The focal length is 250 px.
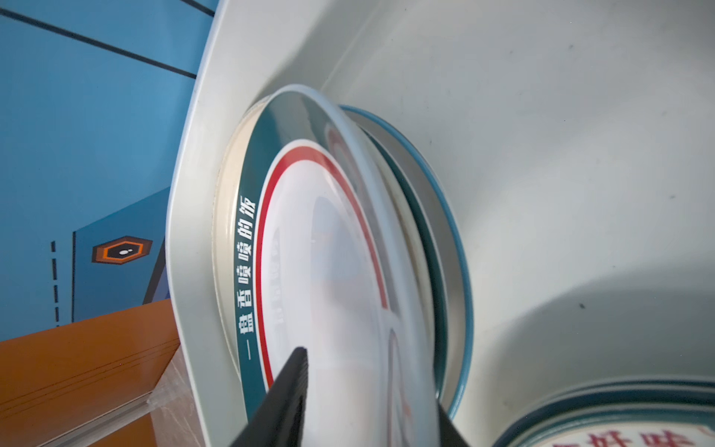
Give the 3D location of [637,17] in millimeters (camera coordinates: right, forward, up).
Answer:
(110, 96, 71)

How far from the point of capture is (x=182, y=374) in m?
0.490

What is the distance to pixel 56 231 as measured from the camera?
194 millimetres

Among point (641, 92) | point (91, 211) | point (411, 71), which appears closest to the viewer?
point (641, 92)

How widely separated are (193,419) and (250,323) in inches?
17.45

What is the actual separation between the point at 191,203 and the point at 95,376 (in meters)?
0.487

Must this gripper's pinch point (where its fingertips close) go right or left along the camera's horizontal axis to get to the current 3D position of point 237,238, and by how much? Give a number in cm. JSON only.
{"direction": "left", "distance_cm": 8.8}

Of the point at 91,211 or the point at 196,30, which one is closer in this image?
the point at 196,30

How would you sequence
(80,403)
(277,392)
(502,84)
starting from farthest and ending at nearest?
(80,403), (502,84), (277,392)

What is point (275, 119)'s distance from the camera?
0.445 feet

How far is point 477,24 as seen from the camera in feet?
0.429

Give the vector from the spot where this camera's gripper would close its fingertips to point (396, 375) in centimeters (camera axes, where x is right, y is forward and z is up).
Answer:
(1.4, -2.6, 1.0)

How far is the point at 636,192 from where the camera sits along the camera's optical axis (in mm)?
100

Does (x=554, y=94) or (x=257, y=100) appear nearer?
(x=554, y=94)

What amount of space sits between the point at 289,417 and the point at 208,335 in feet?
0.578

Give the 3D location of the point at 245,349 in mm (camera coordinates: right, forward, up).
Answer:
(-81, 195, -97)

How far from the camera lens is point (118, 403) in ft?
2.140

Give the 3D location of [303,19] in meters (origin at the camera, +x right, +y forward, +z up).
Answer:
(-0.025, 0.140, 0.103)

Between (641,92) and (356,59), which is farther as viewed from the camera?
(356,59)

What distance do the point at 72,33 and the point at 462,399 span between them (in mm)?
274

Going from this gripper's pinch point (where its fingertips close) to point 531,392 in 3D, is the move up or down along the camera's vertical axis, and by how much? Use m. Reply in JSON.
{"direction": "down", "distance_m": 0.034}

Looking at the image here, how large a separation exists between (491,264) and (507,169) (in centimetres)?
4.8

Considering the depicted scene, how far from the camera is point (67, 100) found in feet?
0.452

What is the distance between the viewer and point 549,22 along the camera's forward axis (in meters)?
0.113

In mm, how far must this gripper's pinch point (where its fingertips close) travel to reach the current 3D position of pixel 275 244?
104

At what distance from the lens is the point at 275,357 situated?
7.39 inches

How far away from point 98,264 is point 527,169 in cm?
35.8
